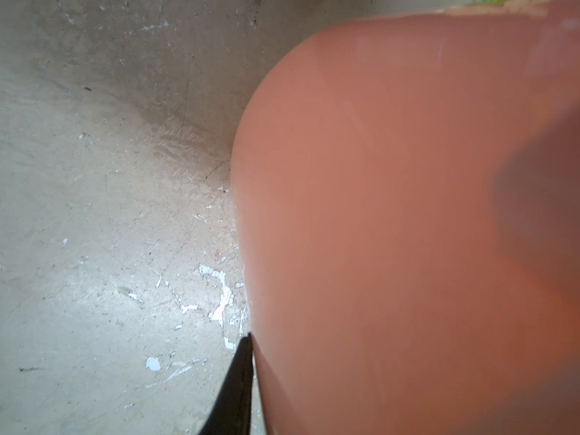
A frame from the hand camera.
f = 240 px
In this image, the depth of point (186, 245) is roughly 23 centimetres.
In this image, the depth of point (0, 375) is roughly 17 centimetres.
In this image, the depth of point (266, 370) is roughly 6 centimetres.
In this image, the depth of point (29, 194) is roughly 16 centimetres.
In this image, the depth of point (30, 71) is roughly 15 centimetres.
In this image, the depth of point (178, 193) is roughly 21 centimetres.
